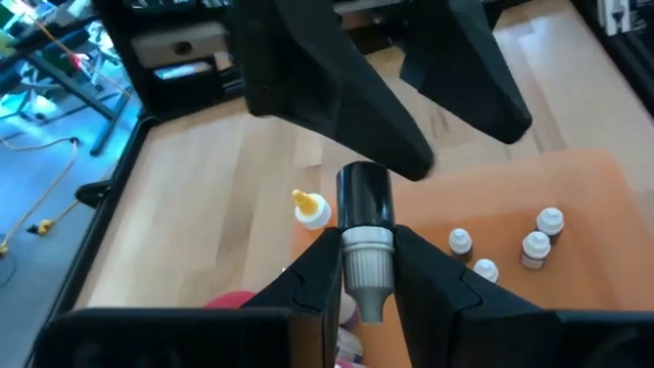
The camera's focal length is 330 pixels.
**Question:** If you measured straight from the white cap located at (x=368, y=268) to the yellow-tipped bottle located at (x=308, y=209) with a ruler, what would you get?
**Answer:** approx. 7 inches

**Question:** What's the range from the camera to the white cap located at (x=368, y=268)?
**Answer:** approx. 4 inches

**Question:** What depth does the camera see the yellow-tipped bottle located at (x=308, y=209) at?
**Answer:** approx. 10 inches

**Question:** The spot at (x=236, y=106) closer than the spot at (x=543, y=279)?
**Answer:** no

**Question:** how far away is the spot at (x=483, y=151) from the camera in this shot
**Answer:** approx. 14 inches

**Question:** Which of these two is further from the camera: the spot at (x=445, y=208), the spot at (x=12, y=135)?
**Answer:** the spot at (x=12, y=135)

**Question:** So how far away from us is the spot at (x=44, y=78) in this picture?
**Answer:** approx. 131 inches

